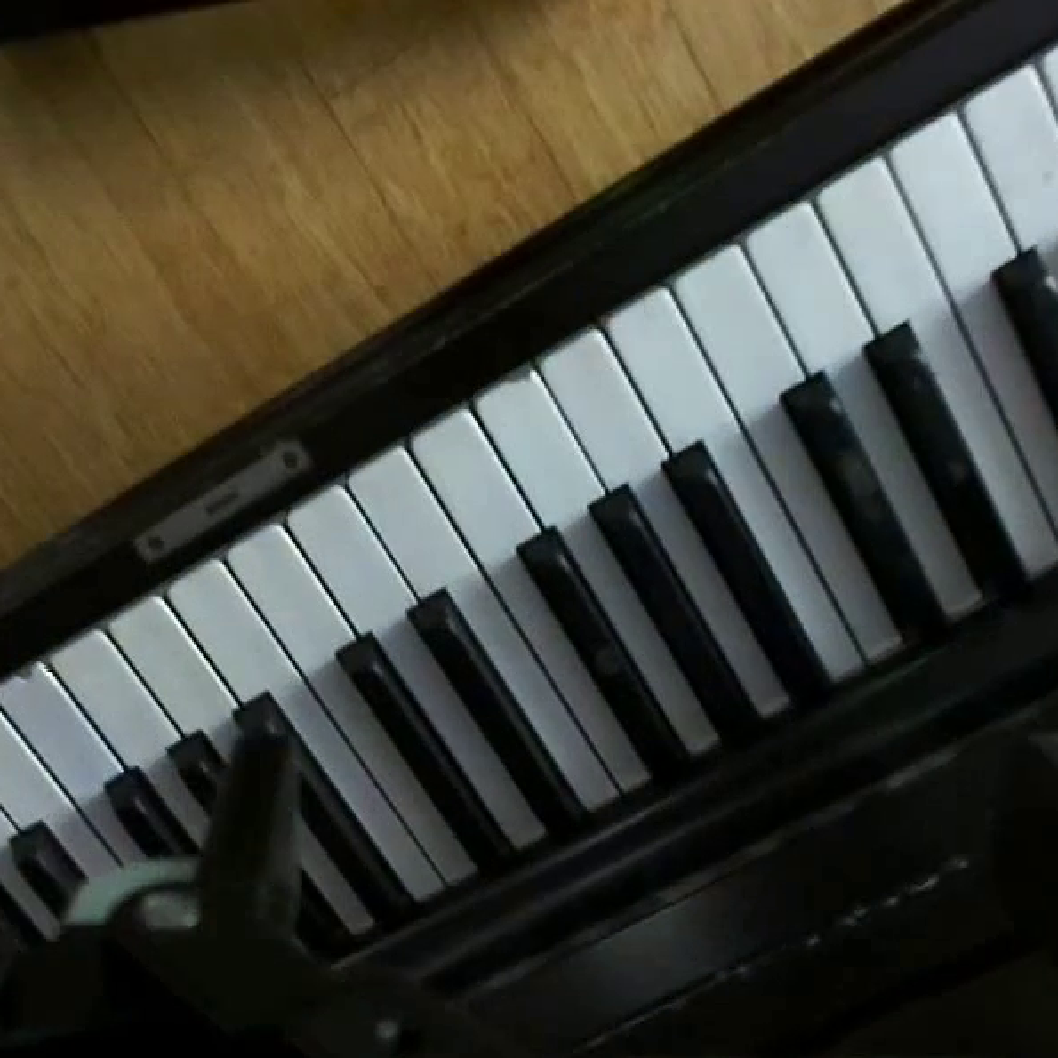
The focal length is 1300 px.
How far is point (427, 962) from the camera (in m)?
0.451
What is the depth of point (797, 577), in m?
0.424
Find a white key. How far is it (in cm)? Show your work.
Pixel: (779, 491)
Endpoints: (704, 261), (851, 675)
Apparent size = √((851 - 704)² + (675 - 261)²) = 439 px
Physical size ≈ 14.4 cm
Depth = focal length · physical size / apparent size = 1300 · 14.4 / 439 = 42.6 cm
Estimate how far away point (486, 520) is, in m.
0.420
